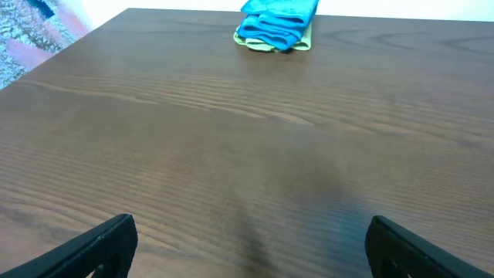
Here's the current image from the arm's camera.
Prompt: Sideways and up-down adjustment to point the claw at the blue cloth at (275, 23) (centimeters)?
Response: 4.3 cm right and 6.2 cm up, roughly.

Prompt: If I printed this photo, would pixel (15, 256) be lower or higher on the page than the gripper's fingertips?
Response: In the photo, pixel (15, 256) appears lower than the gripper's fingertips.

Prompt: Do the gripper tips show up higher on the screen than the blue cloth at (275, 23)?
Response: No.

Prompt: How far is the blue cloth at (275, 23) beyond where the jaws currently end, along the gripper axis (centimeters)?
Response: 38.7 cm from the fingertips.

